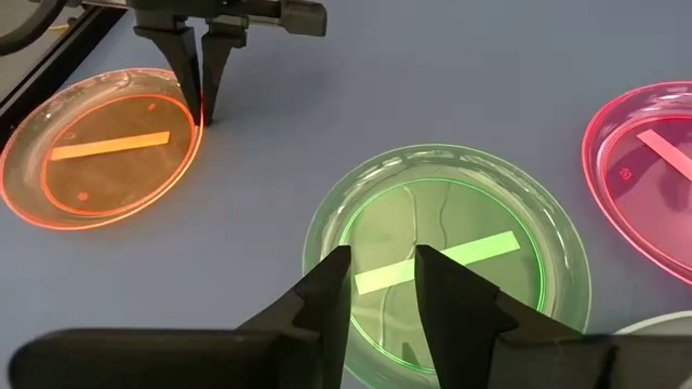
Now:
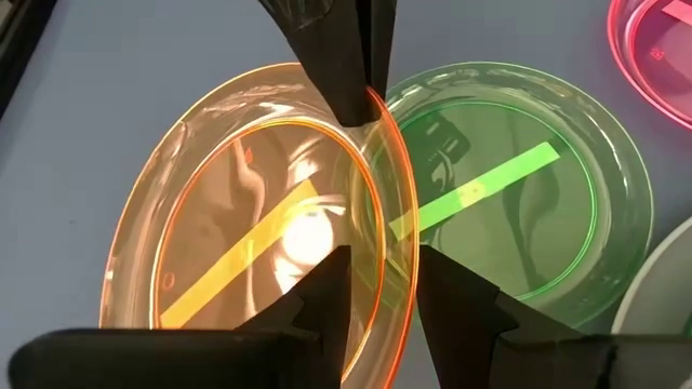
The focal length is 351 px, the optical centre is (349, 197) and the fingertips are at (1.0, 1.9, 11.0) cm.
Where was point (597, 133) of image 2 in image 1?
[553, 232]
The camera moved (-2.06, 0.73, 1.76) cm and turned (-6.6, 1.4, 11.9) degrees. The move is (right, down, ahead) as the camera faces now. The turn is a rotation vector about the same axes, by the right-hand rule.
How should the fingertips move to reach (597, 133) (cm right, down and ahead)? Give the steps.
In image 1: (553, 232)
Lens distortion: small
Without the rotation = (553, 232) rotated by (6.6, -1.4, -11.9) degrees = (541, 150)
Parallax in x = 541 - 597 = -56 px
Pixels from centre = 541 - 349 = 192 px
Depth = (focal length · move right - pixels from centre · move ahead) / parallax = (351 · (-2.06) - 192 · 1.76) / (-56) = (-723.06 - 337.92) / (-56) = -1060.98 / (-56) = 18.9 cm
Right of the camera ≈ 13.5 cm
Down from the camera ≈ -3.5 cm
From the fingertips = (right, down, depth) - fingertips = (13.5, -3.5, 18.9) - (1.0, 1.9, 11.0) = (12.5, -5.4, 7.9) cm
Between the fingers? no
